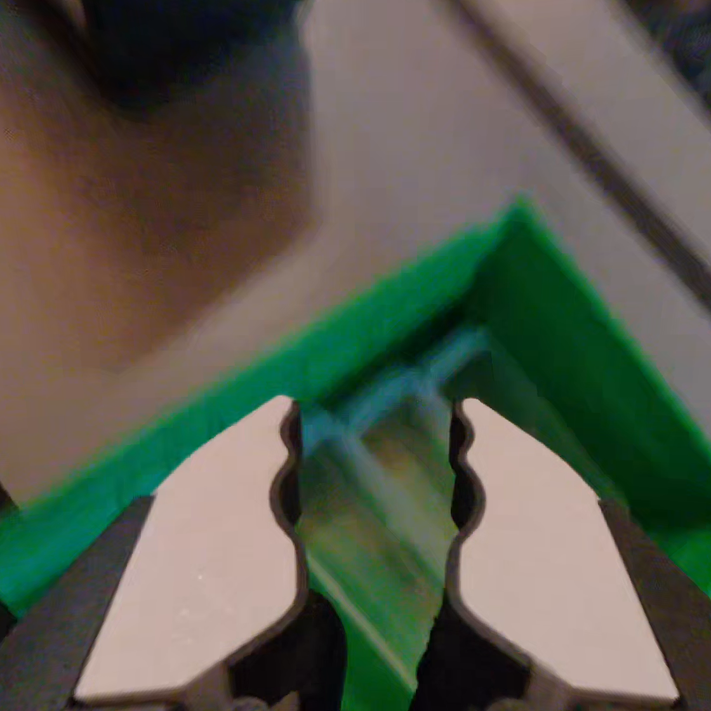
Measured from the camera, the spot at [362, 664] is 10.0 in away.
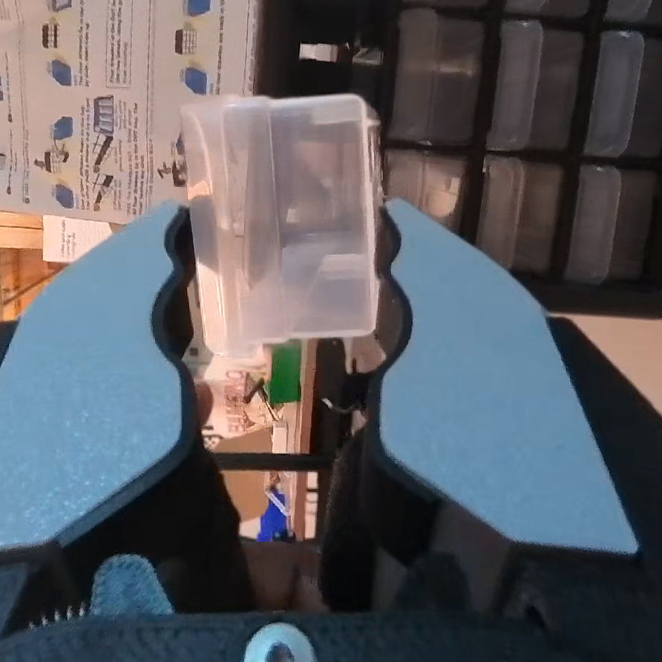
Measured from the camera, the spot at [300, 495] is 80.9 in away.
